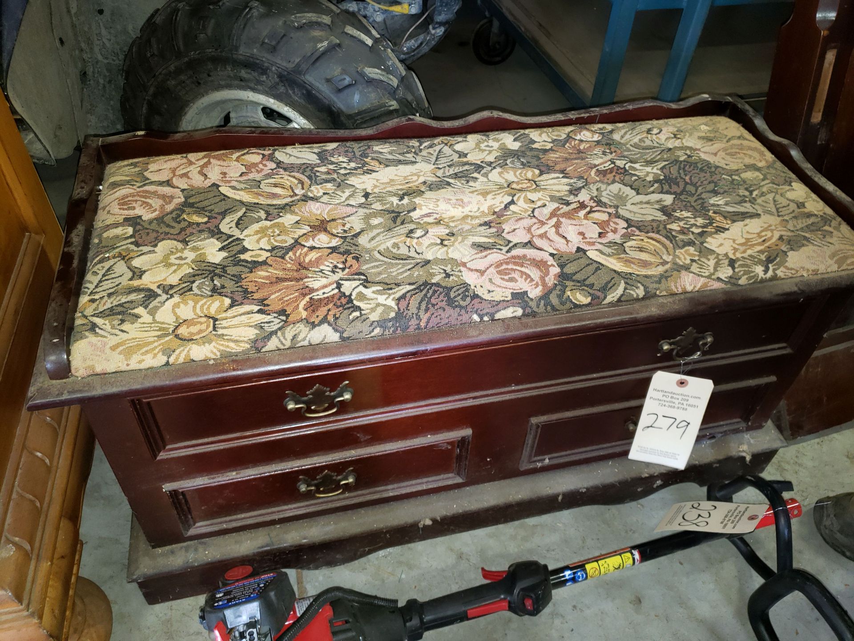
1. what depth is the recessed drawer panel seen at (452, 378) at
Around 0.910 m.
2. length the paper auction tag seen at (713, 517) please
It comes to about 0.133 m.
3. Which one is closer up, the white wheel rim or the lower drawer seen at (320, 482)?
The lower drawer, by the look of it.
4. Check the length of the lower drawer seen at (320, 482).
Around 0.353 m long.
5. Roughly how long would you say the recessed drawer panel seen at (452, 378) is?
around 0.733 m
